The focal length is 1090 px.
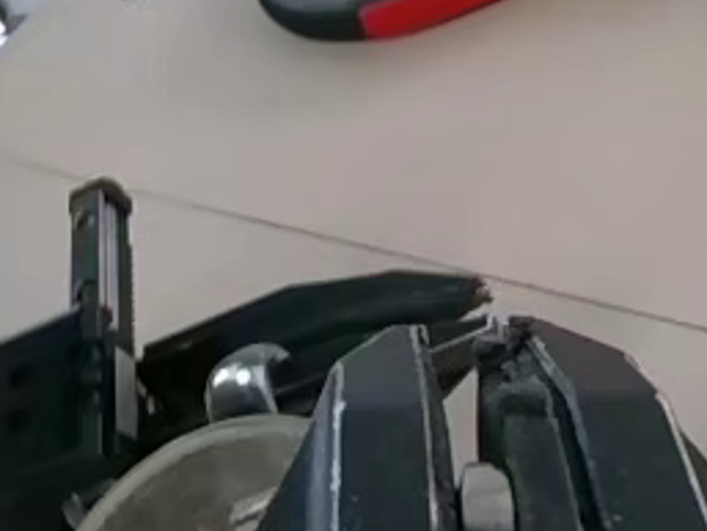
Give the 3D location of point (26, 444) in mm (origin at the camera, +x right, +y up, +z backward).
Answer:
(-65, -36, -216)

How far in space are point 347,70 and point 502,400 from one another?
413mm

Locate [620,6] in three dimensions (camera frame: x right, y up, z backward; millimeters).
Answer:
(102, 99, -418)

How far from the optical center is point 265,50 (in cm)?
53.2

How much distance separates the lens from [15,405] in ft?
0.74

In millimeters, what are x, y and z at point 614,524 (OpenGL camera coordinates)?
(16, -16, -65)

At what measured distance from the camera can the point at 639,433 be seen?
0.240ft

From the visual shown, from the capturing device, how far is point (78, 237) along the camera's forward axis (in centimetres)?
24.1

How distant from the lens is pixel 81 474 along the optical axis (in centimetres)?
20.7

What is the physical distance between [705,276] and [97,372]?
0.18 meters

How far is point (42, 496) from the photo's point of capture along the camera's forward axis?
21.2 centimetres

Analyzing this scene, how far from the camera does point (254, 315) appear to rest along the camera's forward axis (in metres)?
0.23

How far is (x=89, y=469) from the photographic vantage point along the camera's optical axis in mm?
206

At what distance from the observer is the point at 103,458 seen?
204 millimetres
